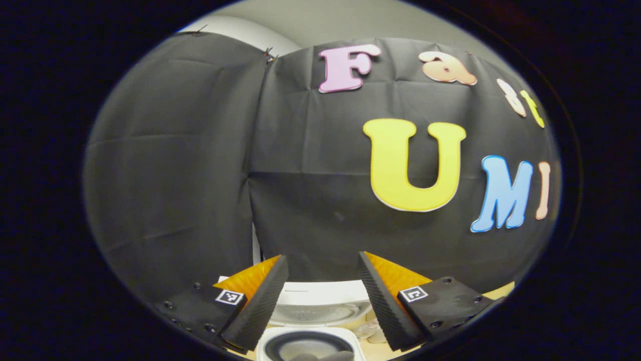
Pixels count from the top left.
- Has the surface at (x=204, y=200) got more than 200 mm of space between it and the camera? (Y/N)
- Y
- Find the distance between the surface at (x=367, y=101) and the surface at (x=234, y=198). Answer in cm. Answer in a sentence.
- Going straight from the surface at (x=367, y=101) to the surface at (x=234, y=198) covers 73.1 cm.
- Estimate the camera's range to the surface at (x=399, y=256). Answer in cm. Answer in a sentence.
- The surface at (x=399, y=256) is at a depth of 48.7 cm.
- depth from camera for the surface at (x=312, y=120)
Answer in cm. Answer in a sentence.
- From the lens, the surface at (x=312, y=120) is about 61.4 cm away.
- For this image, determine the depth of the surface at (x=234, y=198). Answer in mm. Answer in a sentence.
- Along the camera's viewing axis, the surface at (x=234, y=198) is 642 mm out.
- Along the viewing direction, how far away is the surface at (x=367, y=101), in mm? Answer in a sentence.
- The surface at (x=367, y=101) appears at a camera distance of 520 mm.
